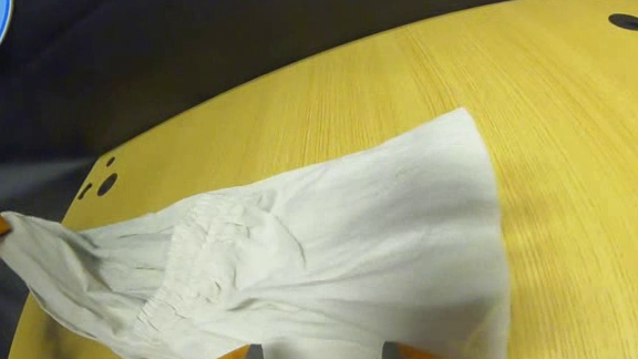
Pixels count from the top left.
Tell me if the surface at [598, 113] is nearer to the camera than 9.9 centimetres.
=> No
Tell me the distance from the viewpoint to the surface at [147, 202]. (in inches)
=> Maybe 16.5 inches.
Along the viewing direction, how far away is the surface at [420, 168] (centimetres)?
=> Around 23.6 centimetres.
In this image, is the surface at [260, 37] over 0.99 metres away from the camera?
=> No
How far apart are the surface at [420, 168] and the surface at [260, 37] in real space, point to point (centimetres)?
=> 32.8 centimetres
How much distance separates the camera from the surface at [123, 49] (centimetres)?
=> Looks like 40.2 centimetres.
